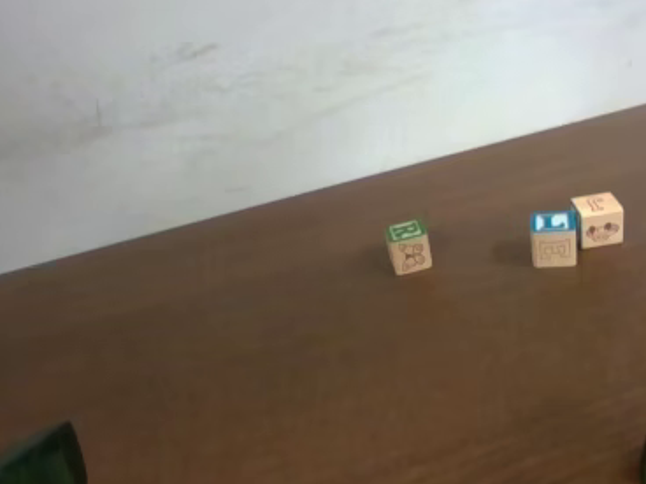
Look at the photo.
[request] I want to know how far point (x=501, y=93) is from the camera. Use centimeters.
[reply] The z-distance from the camera to point (x=501, y=93) is 60.8 cm.
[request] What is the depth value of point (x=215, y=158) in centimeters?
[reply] The camera sees point (x=215, y=158) at a depth of 60.6 cm.
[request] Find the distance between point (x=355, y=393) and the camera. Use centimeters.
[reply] In this image, the depth of point (x=355, y=393) is roughly 34.9 cm.
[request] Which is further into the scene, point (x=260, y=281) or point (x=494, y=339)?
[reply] As for point (x=260, y=281) and point (x=494, y=339), the farther away is point (x=260, y=281).
